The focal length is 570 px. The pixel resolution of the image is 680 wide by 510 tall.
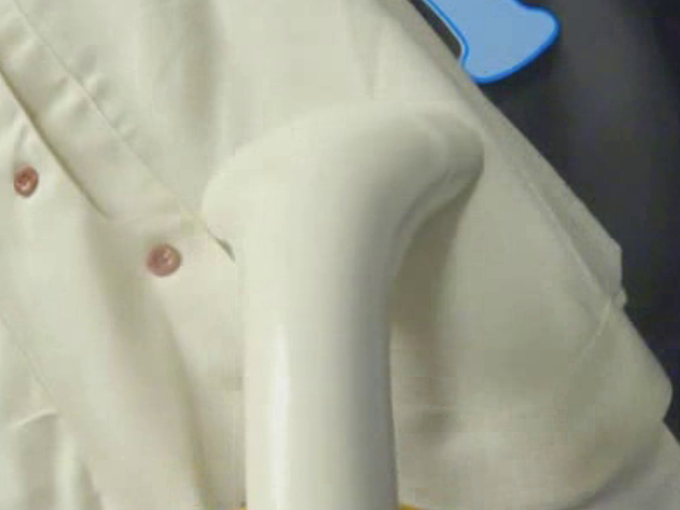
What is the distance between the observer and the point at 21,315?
0.217m

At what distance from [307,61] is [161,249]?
0.362 feet

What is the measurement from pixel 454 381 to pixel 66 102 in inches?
8.61

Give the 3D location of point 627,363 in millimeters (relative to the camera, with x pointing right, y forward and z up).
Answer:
(112, 196, -48)

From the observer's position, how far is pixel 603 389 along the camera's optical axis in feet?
0.636

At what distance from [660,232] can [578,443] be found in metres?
0.482

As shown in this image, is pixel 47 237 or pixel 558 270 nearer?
pixel 558 270

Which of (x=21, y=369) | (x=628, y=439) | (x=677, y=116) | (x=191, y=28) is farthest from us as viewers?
(x=677, y=116)

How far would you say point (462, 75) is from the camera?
0.244 m

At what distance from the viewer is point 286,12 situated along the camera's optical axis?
23.5 cm

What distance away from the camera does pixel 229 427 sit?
211 millimetres

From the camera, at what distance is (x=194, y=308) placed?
0.219m

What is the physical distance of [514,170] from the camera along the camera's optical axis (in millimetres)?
212

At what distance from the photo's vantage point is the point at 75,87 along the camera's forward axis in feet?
0.771

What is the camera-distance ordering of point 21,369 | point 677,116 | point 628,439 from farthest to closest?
point 677,116, point 21,369, point 628,439

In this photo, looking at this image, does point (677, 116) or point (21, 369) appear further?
point (677, 116)

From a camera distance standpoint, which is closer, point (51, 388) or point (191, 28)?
point (51, 388)

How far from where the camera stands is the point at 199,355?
0.215 m

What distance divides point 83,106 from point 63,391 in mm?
146

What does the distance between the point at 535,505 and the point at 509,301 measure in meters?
0.095

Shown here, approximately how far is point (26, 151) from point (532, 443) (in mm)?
259

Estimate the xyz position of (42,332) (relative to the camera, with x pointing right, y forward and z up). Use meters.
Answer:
(-0.126, 0.215, -0.037)

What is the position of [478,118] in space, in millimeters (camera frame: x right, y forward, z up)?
(56, 218, 64)
